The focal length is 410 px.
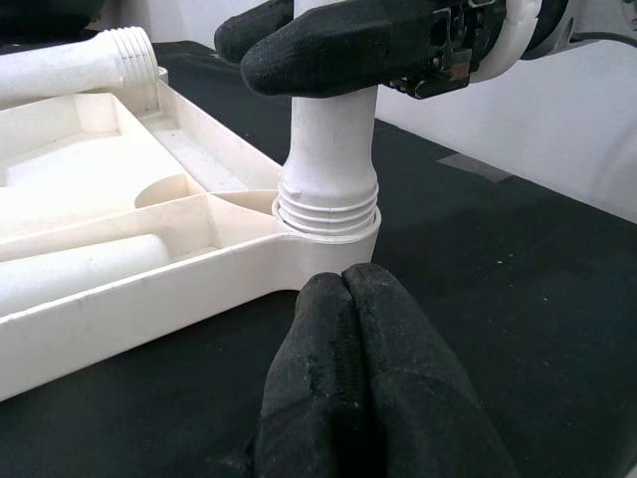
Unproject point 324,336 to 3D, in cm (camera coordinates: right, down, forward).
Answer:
(0.1, 1.7, 6.8)

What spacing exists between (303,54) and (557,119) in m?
0.32

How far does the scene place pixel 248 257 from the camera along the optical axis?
0.20 m

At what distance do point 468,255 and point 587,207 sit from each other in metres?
0.16

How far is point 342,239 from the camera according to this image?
20.8 centimetres

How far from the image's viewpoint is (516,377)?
20.4 centimetres

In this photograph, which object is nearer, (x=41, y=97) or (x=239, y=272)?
(x=239, y=272)

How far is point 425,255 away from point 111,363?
19.6 centimetres

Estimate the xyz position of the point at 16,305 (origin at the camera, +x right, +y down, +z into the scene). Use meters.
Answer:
(-0.129, 0.030, 0.171)

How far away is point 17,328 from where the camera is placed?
0.503 feet

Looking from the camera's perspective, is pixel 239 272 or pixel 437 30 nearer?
pixel 437 30

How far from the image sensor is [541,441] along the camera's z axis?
0.18 m

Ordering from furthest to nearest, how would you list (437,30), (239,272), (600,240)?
1. (600,240)
2. (239,272)
3. (437,30)

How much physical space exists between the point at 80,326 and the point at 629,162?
404 millimetres

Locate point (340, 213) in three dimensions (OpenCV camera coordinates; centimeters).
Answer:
(1.1, -1.1, 20.2)

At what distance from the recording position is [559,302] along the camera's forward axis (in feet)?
0.82

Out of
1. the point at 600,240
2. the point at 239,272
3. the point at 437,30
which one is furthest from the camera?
the point at 600,240

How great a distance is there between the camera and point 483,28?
16.2 cm

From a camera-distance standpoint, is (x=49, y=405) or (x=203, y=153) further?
(x=203, y=153)

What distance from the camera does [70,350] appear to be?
171 millimetres

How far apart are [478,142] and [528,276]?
197 millimetres

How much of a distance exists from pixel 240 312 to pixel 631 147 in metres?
0.34

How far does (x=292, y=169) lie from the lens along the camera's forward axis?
7.87 inches
